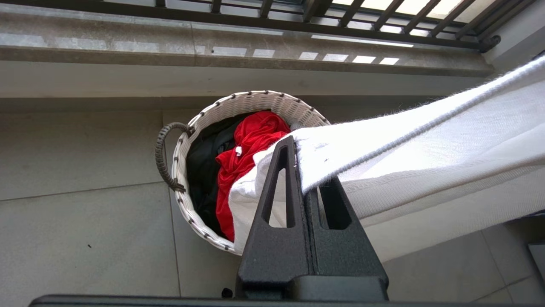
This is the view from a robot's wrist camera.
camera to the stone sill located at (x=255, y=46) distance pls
87.6 cm.

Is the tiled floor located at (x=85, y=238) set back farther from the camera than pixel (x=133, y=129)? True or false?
False.

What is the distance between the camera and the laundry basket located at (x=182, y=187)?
57.4 cm.

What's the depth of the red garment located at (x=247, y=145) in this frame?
65.0 cm.

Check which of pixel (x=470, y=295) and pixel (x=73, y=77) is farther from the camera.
Pixel (x=470, y=295).

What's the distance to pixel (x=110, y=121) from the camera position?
95.8 cm.

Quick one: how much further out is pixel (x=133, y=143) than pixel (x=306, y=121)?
17.2 cm.

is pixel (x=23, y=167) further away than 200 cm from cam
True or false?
False.

